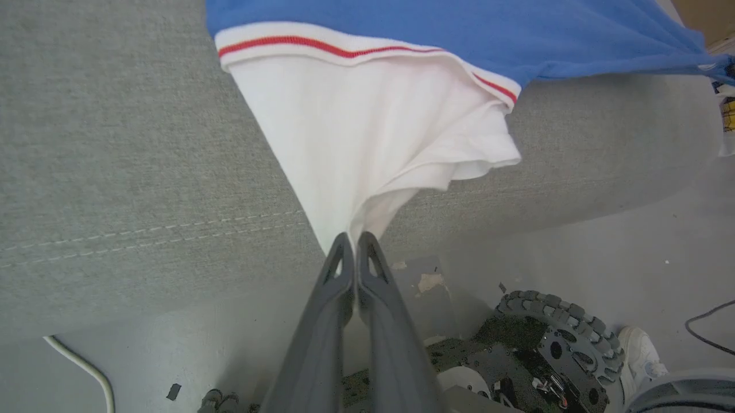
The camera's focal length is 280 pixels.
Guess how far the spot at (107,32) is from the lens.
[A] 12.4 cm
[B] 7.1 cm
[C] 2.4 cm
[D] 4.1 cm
[A] 12.4 cm
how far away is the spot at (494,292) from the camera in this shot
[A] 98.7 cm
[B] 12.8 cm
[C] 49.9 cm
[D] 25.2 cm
[C] 49.9 cm
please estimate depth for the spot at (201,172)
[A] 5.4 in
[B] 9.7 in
[A] 5.4 in
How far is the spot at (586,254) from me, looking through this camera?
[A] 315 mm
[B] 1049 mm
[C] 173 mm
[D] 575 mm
[D] 575 mm
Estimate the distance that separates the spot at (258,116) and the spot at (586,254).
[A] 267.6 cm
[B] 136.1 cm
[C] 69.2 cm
[C] 69.2 cm
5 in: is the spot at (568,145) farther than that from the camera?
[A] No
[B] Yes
[B] Yes
